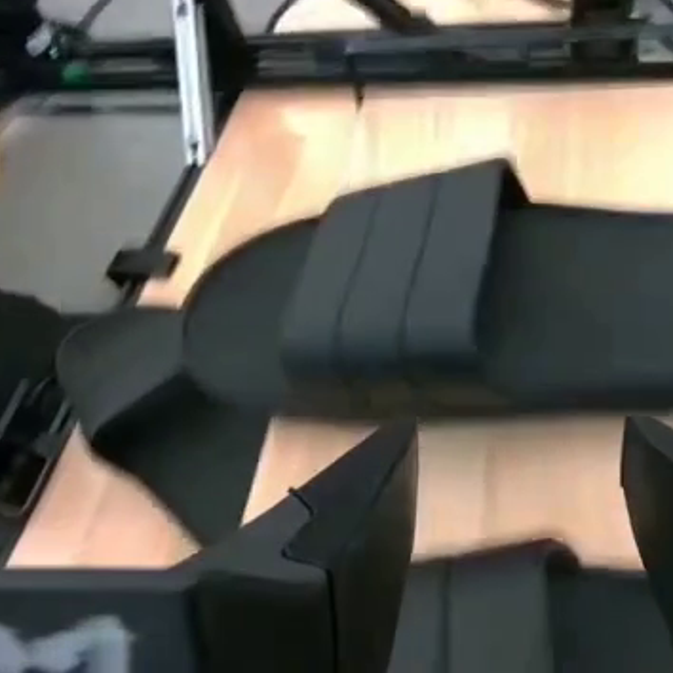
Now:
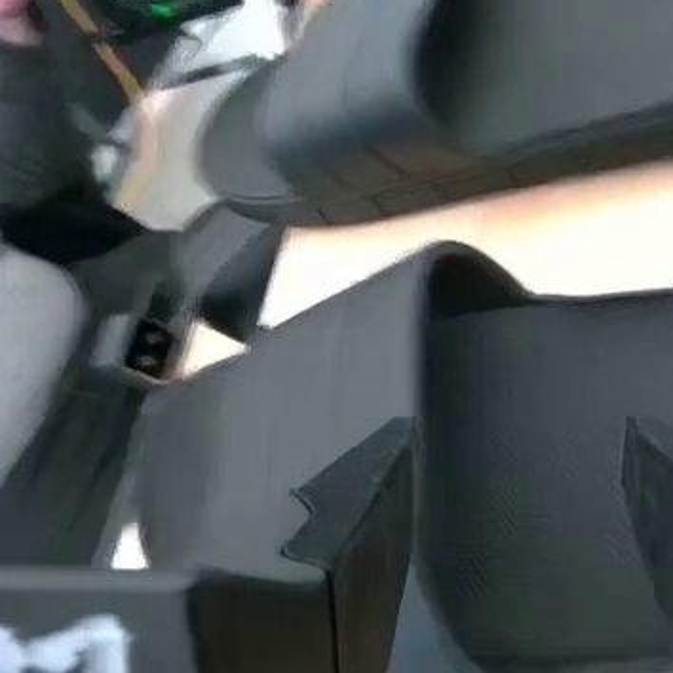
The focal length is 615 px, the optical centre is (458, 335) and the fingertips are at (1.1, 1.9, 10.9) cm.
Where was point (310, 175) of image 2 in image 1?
[322, 383]
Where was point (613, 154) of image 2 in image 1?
[626, 402]
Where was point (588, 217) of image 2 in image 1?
[603, 452]
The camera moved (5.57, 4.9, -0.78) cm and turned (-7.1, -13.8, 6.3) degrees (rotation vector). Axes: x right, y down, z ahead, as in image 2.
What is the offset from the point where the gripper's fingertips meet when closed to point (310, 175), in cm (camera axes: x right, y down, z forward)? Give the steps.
Same point in image 1: (322, 383)
Lens distortion: small
With the camera's turn undone = (322, 383) rotated by (7.1, 13.8, -6.3) degrees = (474, 312)
Parallax in x = 474 − 310 = 164 px
Pixels from centre = 474 − 458 = 16 px
Depth = (focal length × move right − pixels from centre × move ahead) ÷ parallax = (615 × 5.57 − 16 × (-0.78)) ÷ 164 = (3425.55 − (-12.48)) ÷ 164 = 3438.03 ÷ 164 = 21.0 cm
Right of the camera = (x − centre x) × depth ÷ focal length = (310 − 458) × 21.0 ÷ 615 = -5.1 cm
Down from the camera = (y − centre y) × depth ÷ focal length = (175 − 335) × 21.0 ÷ 615 = -5.5 cm
Offset = (right, down, depth) − fingertips = (-5.1, -5.5, 21.0) − (1.1, 1.9, 10.9) = (-6.2, -7.4, 10.1) cm
Would the fingertips close on that exact spot? no
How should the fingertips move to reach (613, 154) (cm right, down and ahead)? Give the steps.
Same point in image 1: (626, 402)
Lens distortion: small
With the camera's turn undone = (626, 402) rotated by (7.1, 13.8, -6.3) degrees = (802, 299)
Parallax in x = 802 − 613 = 189 px
Pixels from centre = 802 − 458 = 344 px
Depth = (focal length × move right − pixels from centre × move ahead) ÷ parallax = (615 × 5.57 − 344 × (-0.78)) ÷ 189 = (3425.55 − (-268.32)) ÷ 189 = 3693.87 ÷ 189 = 19.5 cm
Right of the camera = (x − centre x) × depth ÷ focal length = (613 − 458) × 19.5 ÷ 615 = 4.9 cm
Down from the camera = (y − centre y) × depth ÷ focal length = (154 − 335) × 19.5 ÷ 615 = -5.7 cm
Offset = (right, down, depth) − fingertips = (4.9, -5.7, 19.5) − (1.1, 1.9, 10.9) = (3.8, -7.6, 8.6) cm
Would the fingertips close on that exact spot? no
